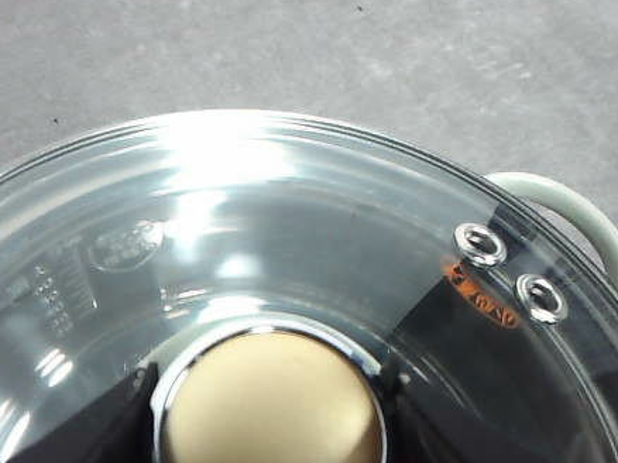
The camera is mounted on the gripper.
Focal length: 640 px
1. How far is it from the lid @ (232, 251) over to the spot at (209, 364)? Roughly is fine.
0.12 meters
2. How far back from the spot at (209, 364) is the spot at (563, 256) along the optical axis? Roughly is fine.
0.10 meters
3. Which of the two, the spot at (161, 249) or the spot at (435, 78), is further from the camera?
the spot at (435, 78)
